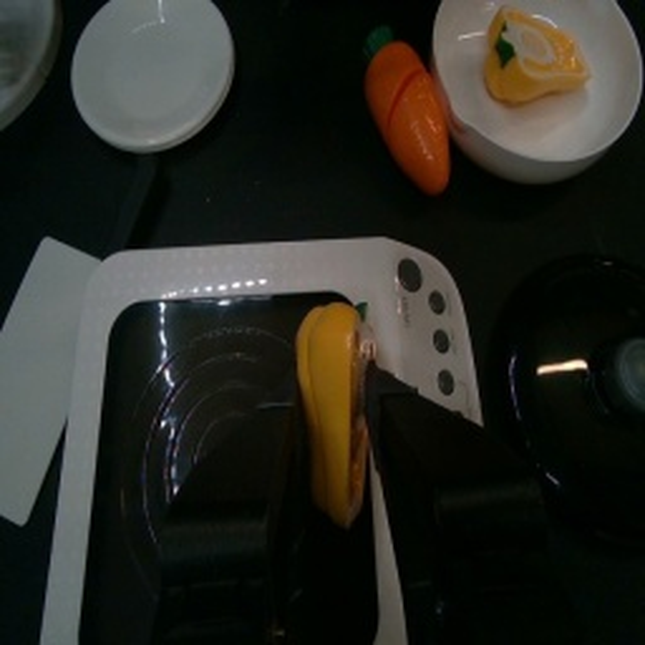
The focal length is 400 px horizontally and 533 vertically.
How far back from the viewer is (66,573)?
0.515 feet

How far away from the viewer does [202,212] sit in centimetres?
23.8

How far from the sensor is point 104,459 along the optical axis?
17.5 cm

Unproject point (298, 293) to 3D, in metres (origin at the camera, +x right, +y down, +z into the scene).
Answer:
(-0.012, -0.012, 0.195)

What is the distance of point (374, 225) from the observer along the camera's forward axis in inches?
9.31

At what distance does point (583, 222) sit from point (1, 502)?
1.119 feet

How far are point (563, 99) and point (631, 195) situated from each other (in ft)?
0.205

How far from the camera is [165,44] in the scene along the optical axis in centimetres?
26.7

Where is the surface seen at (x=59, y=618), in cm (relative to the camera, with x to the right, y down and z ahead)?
(-10.3, 8.6, 15.2)

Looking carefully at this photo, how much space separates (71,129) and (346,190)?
181 millimetres

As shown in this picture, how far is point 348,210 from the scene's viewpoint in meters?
0.239

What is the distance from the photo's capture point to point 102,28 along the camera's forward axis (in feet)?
0.875

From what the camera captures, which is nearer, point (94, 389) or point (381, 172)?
point (94, 389)

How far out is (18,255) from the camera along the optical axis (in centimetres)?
23.2

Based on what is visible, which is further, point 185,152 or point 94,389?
point 185,152

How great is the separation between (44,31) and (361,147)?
0.734 ft

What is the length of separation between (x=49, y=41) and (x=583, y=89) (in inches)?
14.05

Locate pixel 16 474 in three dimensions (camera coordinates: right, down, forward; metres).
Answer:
(-0.157, 0.057, 0.200)

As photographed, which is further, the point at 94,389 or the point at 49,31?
the point at 49,31

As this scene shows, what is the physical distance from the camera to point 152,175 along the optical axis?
238 millimetres

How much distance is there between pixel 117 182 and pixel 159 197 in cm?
3.0
